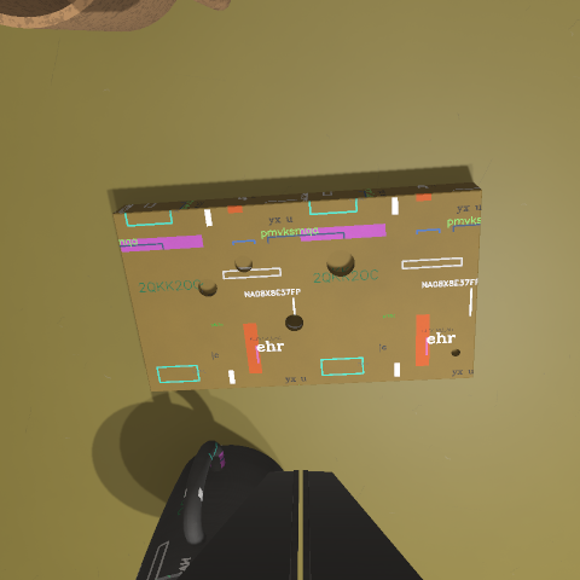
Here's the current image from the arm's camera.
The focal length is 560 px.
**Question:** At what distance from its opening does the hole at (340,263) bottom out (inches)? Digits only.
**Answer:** 0.3

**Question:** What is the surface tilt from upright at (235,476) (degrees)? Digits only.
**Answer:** 3

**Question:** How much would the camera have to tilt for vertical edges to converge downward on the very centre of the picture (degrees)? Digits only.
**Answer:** 23

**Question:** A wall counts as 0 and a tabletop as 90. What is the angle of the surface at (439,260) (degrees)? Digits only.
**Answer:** 90

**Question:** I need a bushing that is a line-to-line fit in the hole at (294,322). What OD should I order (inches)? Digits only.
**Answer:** 0.4

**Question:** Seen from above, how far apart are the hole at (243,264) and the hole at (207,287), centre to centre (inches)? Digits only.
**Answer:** 1.0

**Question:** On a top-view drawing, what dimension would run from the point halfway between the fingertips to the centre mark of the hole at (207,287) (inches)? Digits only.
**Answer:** 3.0

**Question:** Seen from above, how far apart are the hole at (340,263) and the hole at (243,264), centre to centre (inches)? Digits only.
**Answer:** 2.2

